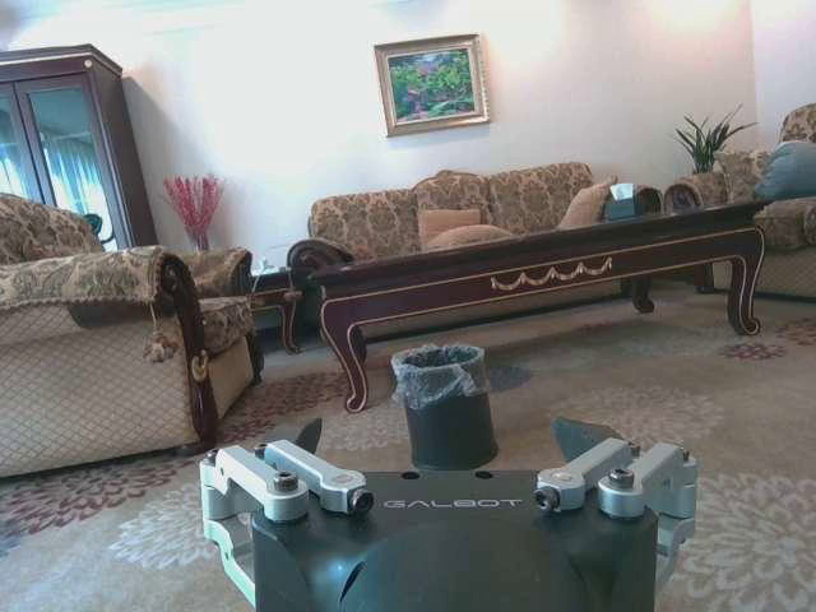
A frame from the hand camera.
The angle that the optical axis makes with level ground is 7 degrees.
